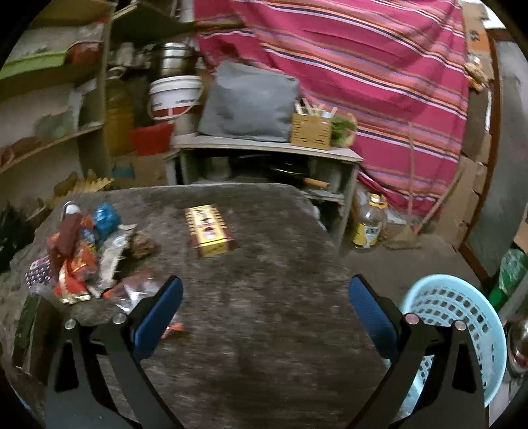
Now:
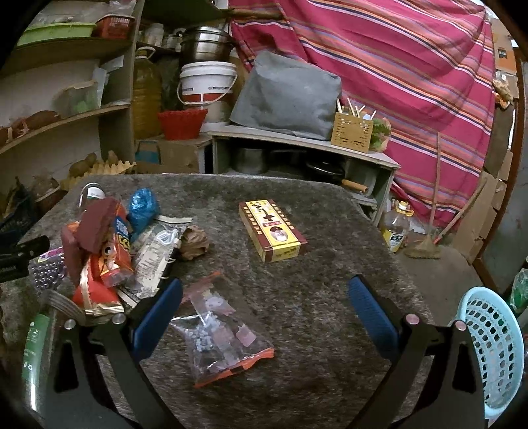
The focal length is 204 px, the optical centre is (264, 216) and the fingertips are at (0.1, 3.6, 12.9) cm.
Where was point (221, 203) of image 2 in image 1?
[174, 210]
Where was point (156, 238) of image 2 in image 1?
[114, 242]
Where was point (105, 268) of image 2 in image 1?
[76, 266]
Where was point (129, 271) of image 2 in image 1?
[94, 268]
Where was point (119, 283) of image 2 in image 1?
[87, 278]
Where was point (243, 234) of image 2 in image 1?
[185, 236]
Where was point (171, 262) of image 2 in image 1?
[122, 259]
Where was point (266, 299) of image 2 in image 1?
[192, 288]
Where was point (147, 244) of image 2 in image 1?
[107, 248]
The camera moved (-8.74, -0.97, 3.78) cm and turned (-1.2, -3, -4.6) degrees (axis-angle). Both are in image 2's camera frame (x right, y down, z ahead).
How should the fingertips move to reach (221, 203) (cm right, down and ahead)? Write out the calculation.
In image 1: (174, 210)
Lens distortion: too large to triangulate
Depth ≈ 36.3 cm
Right of the camera ≈ -7.7 cm
Down from the camera ≈ -2.5 cm
Offset = (right, down, depth) − fingertips = (-7.7, -2.5, 36.3) − (0.1, 3.6, 12.9) = (-7.8, -6.1, 23.4) cm
Between the fingers? no
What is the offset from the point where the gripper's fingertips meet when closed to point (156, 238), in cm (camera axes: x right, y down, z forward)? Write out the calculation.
In image 1: (114, 242)
Lens distortion: too large to triangulate
Depth ≈ 22.0 cm
Right of the camera ≈ -13.0 cm
Down from the camera ≈ 2.6 cm
Offset = (right, down, depth) − fingertips = (-13.0, 2.6, 22.0) − (0.1, 3.6, 12.9) = (-13.1, -1.0, 9.1) cm
Between the fingers? no
